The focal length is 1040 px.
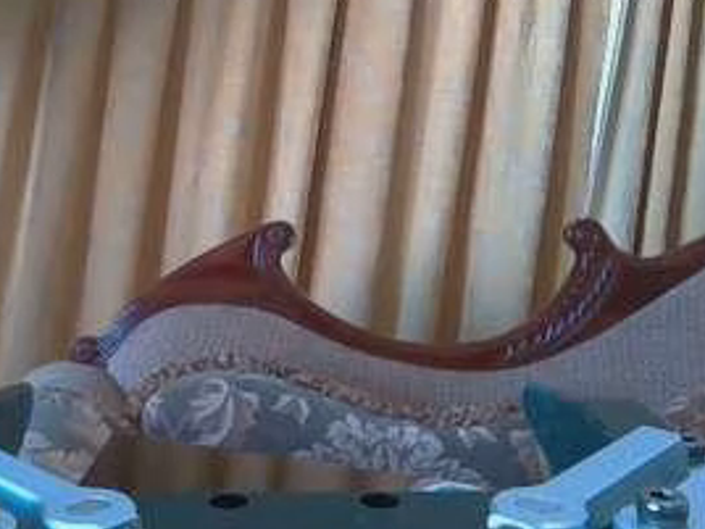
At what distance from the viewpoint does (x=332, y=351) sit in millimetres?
1880

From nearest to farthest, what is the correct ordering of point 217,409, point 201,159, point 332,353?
point 217,409
point 332,353
point 201,159

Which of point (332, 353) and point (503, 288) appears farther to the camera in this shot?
point (503, 288)

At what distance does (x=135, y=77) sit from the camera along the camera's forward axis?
237.9cm

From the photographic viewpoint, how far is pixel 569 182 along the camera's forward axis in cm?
245.4

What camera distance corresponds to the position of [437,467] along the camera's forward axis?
5.466ft

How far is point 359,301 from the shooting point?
2417mm

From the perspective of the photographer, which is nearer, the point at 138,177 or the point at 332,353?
the point at 332,353

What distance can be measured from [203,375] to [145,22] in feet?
3.468

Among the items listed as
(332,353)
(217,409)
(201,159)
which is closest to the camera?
(217,409)

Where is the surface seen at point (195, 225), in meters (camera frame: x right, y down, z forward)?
(-0.371, -0.094, 2.422)

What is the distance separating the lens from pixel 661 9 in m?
2.440

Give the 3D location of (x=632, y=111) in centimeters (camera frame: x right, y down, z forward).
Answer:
(63.6, -35.5, 244.5)

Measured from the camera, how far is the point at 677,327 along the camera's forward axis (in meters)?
1.924

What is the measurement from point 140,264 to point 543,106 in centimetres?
100.0

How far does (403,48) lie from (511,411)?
980 mm

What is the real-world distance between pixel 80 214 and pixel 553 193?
1106 millimetres

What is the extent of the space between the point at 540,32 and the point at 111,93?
3.291ft

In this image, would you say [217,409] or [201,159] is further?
[201,159]

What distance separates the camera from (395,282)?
246.4 centimetres

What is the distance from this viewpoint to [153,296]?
1874 millimetres

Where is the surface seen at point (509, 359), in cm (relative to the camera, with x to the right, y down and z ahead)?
(27.5, 16.6, 193.8)

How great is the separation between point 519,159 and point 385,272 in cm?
40.1
